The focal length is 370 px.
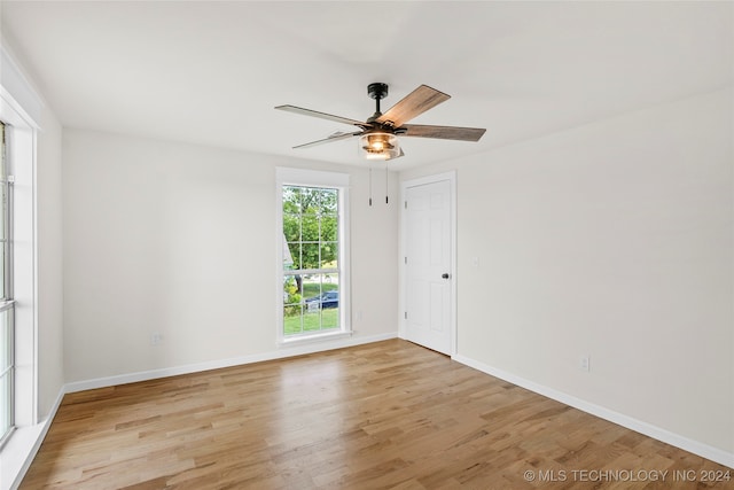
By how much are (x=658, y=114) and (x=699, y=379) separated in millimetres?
1823

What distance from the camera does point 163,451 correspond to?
237cm

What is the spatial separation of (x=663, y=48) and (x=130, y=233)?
4169 mm

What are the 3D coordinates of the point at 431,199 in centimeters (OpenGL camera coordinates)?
(82, 58, -462)

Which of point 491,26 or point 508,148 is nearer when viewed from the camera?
point 491,26

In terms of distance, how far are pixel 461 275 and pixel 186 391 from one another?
3009mm

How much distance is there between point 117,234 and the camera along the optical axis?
342 cm

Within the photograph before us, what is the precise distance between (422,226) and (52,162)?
12.2 feet

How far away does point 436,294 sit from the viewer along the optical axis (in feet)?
15.0

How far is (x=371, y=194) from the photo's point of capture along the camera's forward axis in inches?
193

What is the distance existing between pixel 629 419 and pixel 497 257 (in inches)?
66.3

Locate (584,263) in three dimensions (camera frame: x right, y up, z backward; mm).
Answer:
(1798, -152, -3031)

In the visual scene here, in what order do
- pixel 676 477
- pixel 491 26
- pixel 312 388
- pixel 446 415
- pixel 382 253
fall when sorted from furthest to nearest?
pixel 382 253 > pixel 312 388 > pixel 446 415 > pixel 676 477 > pixel 491 26

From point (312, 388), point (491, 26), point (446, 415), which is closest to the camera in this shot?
point (491, 26)

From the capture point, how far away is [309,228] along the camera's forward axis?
14.9 feet

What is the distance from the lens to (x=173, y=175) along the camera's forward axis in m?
3.66

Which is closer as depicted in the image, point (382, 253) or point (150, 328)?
point (150, 328)

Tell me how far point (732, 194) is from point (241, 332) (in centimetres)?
423

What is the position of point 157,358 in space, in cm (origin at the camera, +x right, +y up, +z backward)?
(-206, -112, -360)

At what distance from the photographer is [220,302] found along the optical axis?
153 inches

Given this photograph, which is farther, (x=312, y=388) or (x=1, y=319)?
(x=312, y=388)

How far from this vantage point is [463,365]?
4043 millimetres

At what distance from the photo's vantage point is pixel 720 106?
2.33 meters
